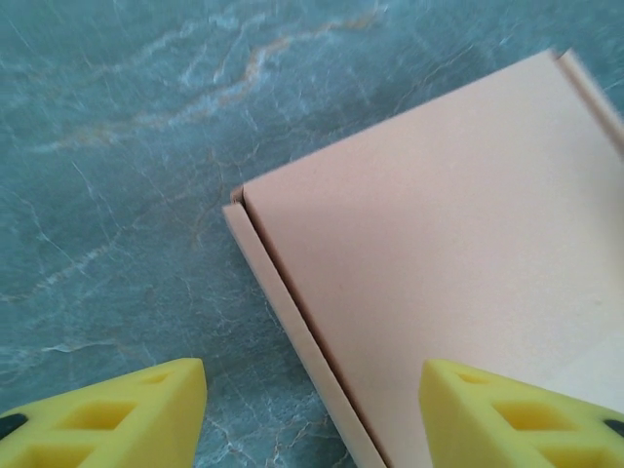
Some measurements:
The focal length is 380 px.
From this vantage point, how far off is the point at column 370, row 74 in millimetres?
189
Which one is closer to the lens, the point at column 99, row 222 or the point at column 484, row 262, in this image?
point at column 484, row 262
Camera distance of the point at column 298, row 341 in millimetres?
116
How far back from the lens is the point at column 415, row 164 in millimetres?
133
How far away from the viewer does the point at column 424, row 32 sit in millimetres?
202
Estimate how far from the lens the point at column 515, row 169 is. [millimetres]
139
